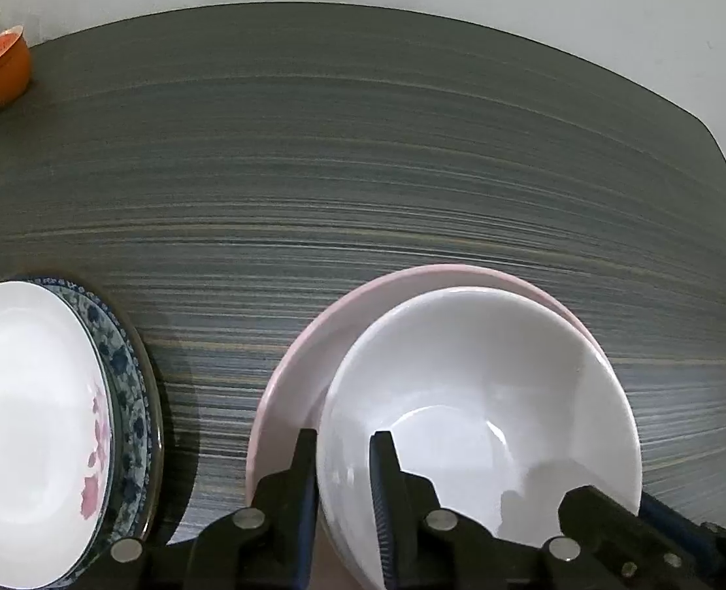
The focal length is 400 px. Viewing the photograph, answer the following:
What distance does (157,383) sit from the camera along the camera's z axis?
18.2 centimetres

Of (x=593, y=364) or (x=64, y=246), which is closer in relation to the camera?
(x=593, y=364)

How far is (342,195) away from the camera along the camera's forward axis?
23.5 cm

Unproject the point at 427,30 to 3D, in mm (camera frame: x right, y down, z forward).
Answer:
(64, -255, 322)

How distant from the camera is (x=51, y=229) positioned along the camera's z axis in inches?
8.10

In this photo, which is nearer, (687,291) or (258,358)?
(258,358)

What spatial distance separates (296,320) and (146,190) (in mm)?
132

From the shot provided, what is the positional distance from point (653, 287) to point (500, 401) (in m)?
0.203

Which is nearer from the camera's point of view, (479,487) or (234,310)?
(479,487)

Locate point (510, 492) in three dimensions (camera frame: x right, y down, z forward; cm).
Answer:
(6.1, 7.8, 14.0)

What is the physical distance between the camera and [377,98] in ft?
0.892

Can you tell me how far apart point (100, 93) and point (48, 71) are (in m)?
0.114

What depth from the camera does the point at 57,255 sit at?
0.656 feet

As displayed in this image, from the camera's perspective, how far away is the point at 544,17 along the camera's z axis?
0.323m

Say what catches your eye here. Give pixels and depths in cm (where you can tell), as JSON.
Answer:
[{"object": "wider pink dish", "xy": [285, 393]}, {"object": "blue-patterned plate", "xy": [129, 393], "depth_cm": 16.5}, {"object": "plain white bowl", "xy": [481, 380], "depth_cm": 14.7}, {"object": "dark striped table", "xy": [351, 158], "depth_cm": 24.7}]

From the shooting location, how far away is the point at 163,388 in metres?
0.182

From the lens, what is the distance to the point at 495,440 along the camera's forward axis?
0.145 m

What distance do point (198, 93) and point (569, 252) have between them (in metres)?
0.287
